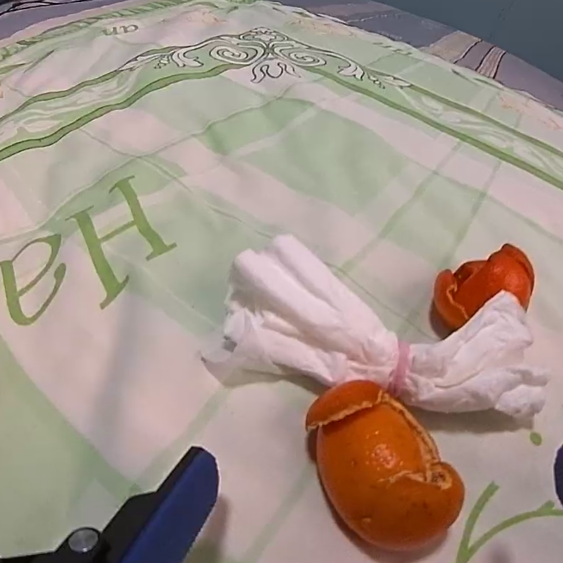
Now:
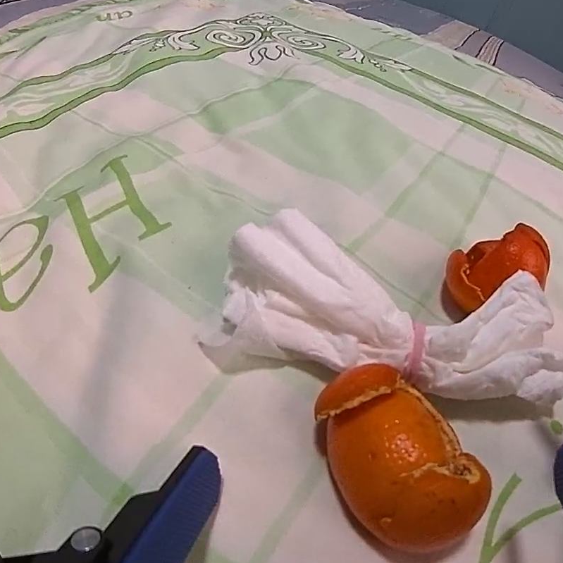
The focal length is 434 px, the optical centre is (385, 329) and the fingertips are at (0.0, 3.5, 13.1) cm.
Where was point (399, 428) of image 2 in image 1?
[379, 439]
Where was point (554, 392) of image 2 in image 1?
[532, 405]
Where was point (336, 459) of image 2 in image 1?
[324, 465]
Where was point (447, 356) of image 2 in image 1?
[429, 372]
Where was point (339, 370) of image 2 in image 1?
[329, 384]
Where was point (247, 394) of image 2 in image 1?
[245, 406]
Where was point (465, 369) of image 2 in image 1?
[446, 384]
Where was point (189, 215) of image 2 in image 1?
[192, 237]
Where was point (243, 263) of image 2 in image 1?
[242, 286]
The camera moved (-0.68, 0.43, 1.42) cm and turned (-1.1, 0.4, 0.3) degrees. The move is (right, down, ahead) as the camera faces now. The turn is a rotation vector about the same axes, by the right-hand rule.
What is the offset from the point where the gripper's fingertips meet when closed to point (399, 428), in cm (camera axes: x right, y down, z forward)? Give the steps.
In image 1: (379, 439)
Lens distortion: small
Corrected for the turn = (379, 439) rotated by (1.1, -0.4, -0.3) degrees = (377, 430)
Shift in x = 377 - 399 = -22 px
Pixels from centre = 377 - 385 = -8 px
Depth = (focal length * move right - pixels from centre * move ahead) / shift = (434 * (-0.68) - (-8) * 1.42) / (-22) = (-295.12 - (-11.36)) / (-22) = -283.76 / (-22) = 12.9 cm
Right of the camera = (x - centre x) * depth / focal length = (399 - 385) * 12.9 / 434 = 0.4 cm
Down from the camera = (y - centre y) * depth / focal length = (428 - 329) * 12.9 / 434 = 2.9 cm
From the fingertips = (right, down, depth) - fingertips = (0.4, 2.9, 12.9) - (0.0, 3.5, 13.1) = (0.4, -0.6, -0.2) cm
Between the fingers? yes
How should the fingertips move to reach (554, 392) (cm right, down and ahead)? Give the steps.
In image 1: (532, 405)
Lens distortion: too large to triangulate
Depth: about 17.4 cm
Right of the camera: about 7.2 cm
Down from the camera: about 2.7 cm
From the fingertips = (right, down, depth) - fingertips = (7.2, 2.7, 17.4) - (0.0, 3.5, 13.1) = (7.2, -0.8, 4.3) cm
Between the fingers? no
